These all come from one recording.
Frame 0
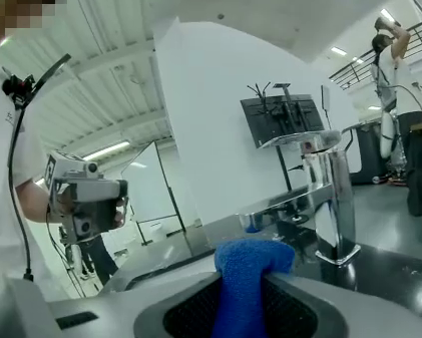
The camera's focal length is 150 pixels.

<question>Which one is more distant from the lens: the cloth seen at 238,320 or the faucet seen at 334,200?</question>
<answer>faucet</answer>
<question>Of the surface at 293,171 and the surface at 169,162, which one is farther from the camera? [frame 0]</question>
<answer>surface at 169,162</answer>
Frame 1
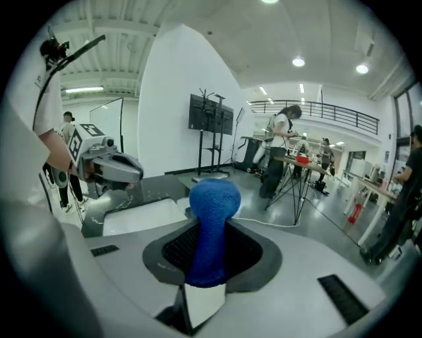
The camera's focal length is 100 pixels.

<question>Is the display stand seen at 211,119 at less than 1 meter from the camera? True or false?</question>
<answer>false</answer>
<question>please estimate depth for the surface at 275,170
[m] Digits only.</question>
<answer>1.39</answer>
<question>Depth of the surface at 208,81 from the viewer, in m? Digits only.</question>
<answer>1.78</answer>
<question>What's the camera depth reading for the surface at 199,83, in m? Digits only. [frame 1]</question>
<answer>1.66</answer>
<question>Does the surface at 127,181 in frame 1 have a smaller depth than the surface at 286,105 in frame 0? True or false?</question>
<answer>true</answer>
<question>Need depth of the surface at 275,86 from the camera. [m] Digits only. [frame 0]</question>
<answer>1.86</answer>
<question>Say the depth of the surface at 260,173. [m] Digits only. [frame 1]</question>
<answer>2.61</answer>
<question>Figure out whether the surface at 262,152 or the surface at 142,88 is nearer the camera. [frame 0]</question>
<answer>surface at 262,152</answer>
